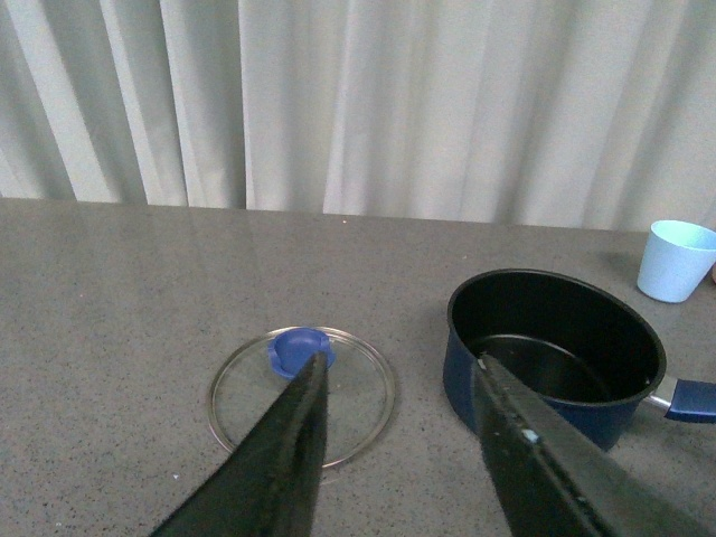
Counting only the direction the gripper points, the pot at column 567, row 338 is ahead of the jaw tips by 27.6 cm.
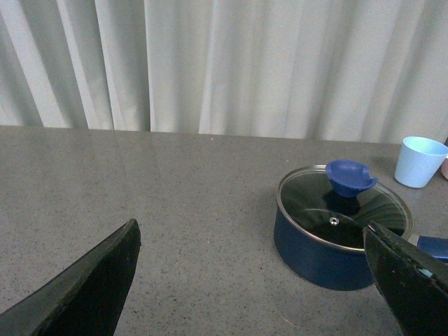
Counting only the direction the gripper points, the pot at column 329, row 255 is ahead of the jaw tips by 14.5 cm.
